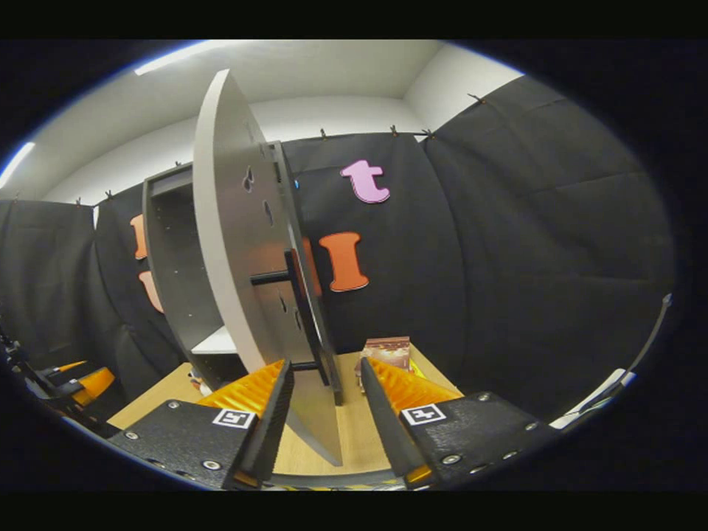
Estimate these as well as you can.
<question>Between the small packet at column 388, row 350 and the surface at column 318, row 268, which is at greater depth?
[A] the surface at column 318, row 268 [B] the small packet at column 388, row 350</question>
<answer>[A] the surface at column 318, row 268</answer>
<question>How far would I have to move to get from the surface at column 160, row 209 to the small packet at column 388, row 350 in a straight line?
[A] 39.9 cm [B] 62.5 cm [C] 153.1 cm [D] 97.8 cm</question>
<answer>[D] 97.8 cm</answer>
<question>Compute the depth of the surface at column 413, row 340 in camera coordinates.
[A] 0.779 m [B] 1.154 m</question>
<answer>[B] 1.154 m</answer>
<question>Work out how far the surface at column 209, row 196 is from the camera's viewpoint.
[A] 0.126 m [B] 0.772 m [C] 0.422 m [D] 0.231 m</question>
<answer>[A] 0.126 m</answer>
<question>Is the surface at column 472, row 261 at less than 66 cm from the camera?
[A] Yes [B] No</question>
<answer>[B] No</answer>
